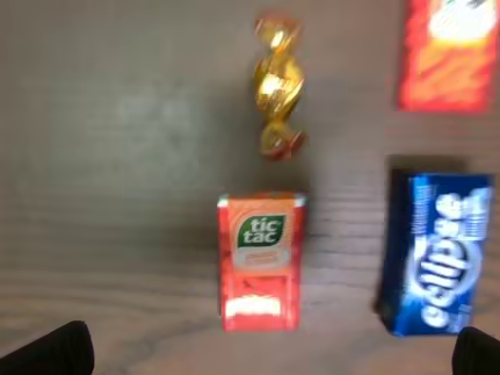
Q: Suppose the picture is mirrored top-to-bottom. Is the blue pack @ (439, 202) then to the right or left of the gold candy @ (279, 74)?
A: Right
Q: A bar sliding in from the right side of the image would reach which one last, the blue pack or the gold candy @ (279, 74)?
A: The gold candy
